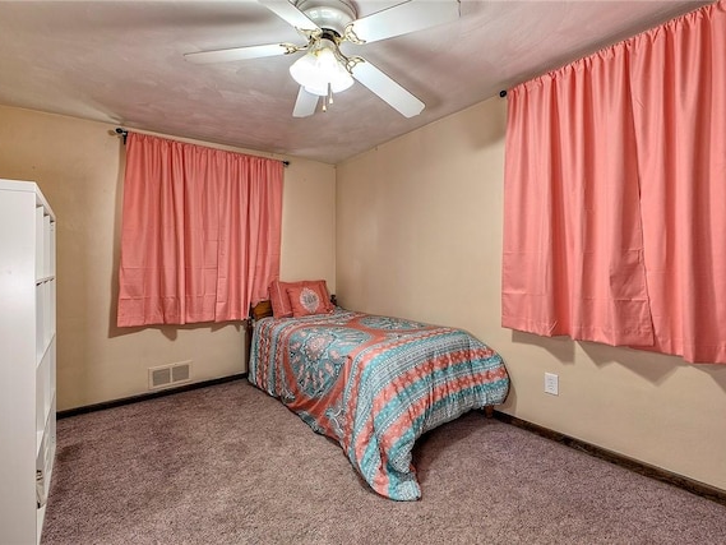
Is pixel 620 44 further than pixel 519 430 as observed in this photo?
No

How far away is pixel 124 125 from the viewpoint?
2.89 metres

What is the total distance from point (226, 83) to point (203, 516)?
2.41 metres

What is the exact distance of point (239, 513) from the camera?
161 centimetres

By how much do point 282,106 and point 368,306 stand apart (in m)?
2.03

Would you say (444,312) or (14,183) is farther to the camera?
(444,312)

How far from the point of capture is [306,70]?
159cm

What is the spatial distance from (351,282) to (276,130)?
5.61 ft

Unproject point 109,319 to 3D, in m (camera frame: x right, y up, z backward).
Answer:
(-2.07, -0.39, -2.88)

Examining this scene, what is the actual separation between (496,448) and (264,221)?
2.79 metres

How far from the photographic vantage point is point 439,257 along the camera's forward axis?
2.87m

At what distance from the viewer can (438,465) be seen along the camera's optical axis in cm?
195

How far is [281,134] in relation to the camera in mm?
3117

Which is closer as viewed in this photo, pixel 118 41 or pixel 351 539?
pixel 351 539

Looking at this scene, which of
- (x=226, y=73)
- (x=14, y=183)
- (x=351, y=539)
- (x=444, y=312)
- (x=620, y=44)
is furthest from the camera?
(x=444, y=312)

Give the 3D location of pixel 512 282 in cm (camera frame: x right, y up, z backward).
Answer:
(98, -7, -226)

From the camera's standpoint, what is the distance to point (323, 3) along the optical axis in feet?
4.76

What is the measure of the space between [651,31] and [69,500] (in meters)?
3.63

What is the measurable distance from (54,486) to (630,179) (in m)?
3.37

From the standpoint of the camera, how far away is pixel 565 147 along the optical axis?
78.4 inches

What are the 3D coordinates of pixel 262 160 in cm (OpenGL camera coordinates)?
(-100, 112, -349)

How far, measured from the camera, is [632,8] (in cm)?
157

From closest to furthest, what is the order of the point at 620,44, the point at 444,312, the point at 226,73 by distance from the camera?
1. the point at 620,44
2. the point at 226,73
3. the point at 444,312
